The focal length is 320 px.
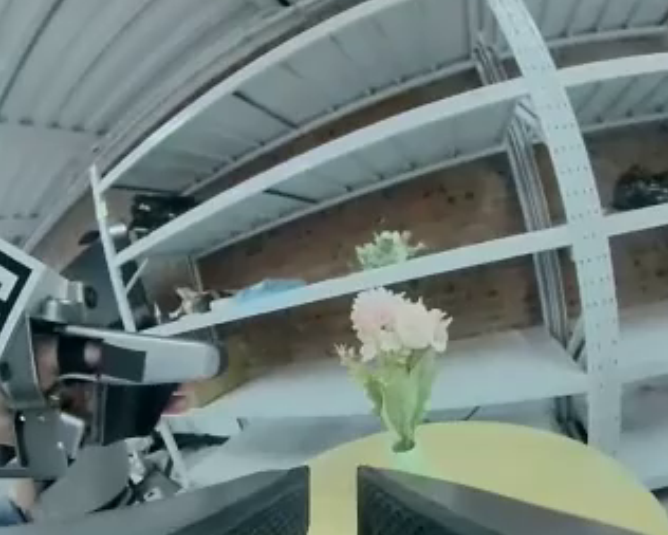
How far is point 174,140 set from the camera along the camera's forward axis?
1.37 meters

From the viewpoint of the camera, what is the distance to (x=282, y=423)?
6.234 ft

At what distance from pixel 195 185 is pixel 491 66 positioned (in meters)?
1.78

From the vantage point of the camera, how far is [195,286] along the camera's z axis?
2052mm

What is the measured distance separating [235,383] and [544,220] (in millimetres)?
1715

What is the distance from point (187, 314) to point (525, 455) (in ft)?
4.89

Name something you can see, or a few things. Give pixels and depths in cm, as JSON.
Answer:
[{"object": "flowers", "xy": [398, 324], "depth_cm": 31.0}]

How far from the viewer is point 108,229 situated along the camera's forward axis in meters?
1.52

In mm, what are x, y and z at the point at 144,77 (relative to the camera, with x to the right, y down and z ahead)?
(-1390, -1469, 2074)

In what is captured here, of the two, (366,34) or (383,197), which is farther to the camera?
(383,197)

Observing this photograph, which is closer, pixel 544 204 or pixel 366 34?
pixel 366 34

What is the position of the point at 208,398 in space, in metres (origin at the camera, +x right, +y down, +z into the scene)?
(-0.646, 0.655, 1.471)

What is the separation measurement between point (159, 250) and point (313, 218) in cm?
83.1

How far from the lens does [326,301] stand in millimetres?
1755

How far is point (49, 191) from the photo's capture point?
2850 mm

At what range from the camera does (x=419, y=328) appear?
0.31 m

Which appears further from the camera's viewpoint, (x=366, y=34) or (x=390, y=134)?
(x=366, y=34)

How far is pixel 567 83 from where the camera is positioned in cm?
72.2
